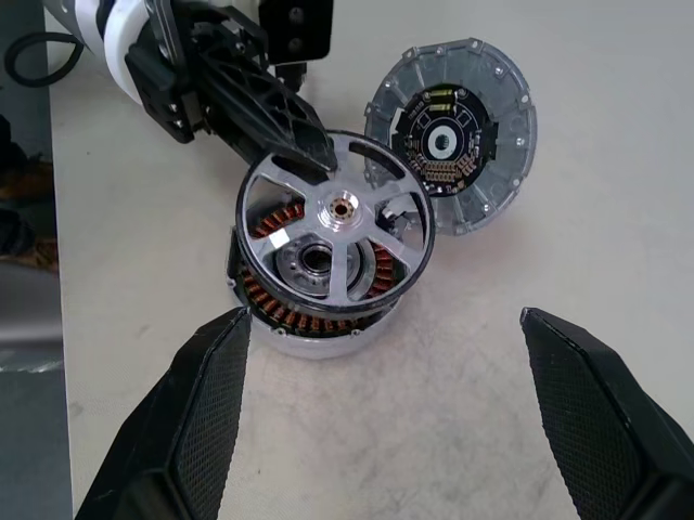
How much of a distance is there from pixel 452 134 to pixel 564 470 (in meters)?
0.15

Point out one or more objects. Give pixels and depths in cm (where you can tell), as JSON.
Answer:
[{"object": "round motor housing", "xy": [309, 298]}, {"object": "spoked rotor", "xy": [337, 217], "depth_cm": 17.0}, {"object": "lid", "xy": [450, 134], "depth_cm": 19.8}]

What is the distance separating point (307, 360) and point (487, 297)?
0.354 feet

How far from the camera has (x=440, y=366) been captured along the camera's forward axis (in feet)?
0.72

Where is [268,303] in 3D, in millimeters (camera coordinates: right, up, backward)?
(-32, -20, -194)

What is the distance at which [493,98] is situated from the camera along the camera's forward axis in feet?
0.59

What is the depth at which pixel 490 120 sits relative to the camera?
0.18 meters

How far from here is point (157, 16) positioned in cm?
15.6

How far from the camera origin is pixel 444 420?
205mm

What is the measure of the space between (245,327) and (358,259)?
4.05 inches

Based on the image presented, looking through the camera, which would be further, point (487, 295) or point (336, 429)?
point (487, 295)

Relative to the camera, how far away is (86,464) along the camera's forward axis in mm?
181

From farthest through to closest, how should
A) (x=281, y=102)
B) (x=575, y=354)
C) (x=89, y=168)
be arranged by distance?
(x=89, y=168) → (x=281, y=102) → (x=575, y=354)

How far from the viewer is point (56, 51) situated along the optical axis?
0.31 m

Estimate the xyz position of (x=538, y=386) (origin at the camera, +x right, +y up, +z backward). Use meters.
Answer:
(0.045, -0.029, -0.097)

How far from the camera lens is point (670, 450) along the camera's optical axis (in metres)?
0.06

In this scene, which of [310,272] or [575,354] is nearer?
[575,354]

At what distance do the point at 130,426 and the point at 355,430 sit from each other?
0.491ft
